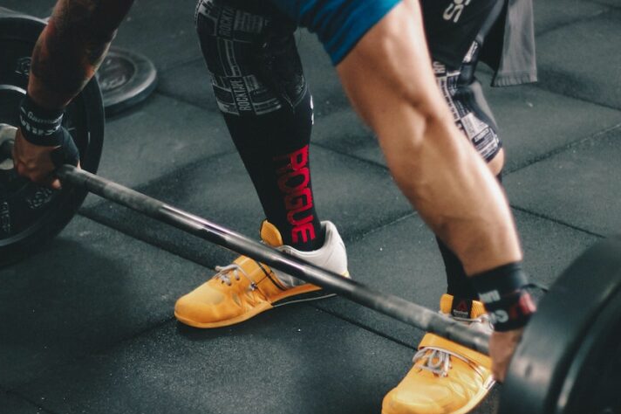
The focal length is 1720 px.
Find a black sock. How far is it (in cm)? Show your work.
Location: (281, 169)
Opposite edges: (265, 113), (304, 250)
Apparent size = sqrt((304 - 265)^2 + (250 - 113)^2) = 142 px
Physical size ≈ 21.3 cm
Depth = focal length * physical size / apparent size = 1720 * 21.3 / 142 = 258.0 cm
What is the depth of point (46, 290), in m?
2.83
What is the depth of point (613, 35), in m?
3.78
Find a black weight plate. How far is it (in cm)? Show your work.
Location: (125, 79)
Opposite edges: (113, 115), (133, 51)
Apparent size = sqrt((133 - 113)^2 + (115 - 51)^2) = 67 px
Physical size ≈ 14.0 cm
Depth = focal length * physical size / apparent size = 1720 * 14.0 / 67 = 359.4 cm
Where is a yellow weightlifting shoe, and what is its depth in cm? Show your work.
Location: (259, 283)
Opposite edges: (177, 319), (344, 249)
Apparent size = sqrt((344 - 177)^2 + (319 - 249)^2) = 181 px
Physical size ≈ 28.5 cm
Depth = focal length * physical size / apparent size = 1720 * 28.5 / 181 = 270.8 cm
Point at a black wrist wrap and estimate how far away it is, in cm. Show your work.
Location: (505, 296)
Opposite edges: (494, 269), (519, 328)
Apparent size = sqrt((519 - 494)^2 + (328 - 269)^2) = 64 px
Physical size ≈ 7.4 cm
Depth = focal length * physical size / apparent size = 1720 * 7.4 / 64 = 198.9 cm
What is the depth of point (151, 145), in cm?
337.8
